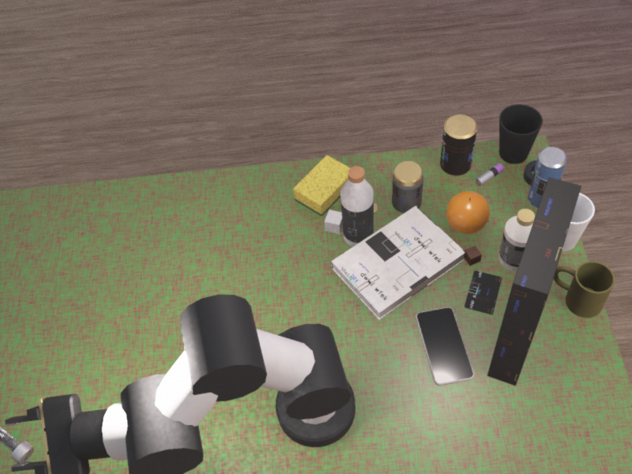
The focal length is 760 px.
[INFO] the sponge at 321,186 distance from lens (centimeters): 155
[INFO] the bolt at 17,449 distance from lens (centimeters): 111
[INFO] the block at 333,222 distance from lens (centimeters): 150
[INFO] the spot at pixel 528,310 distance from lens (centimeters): 111
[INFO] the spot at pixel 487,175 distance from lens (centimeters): 156
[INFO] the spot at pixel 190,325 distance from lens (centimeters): 104
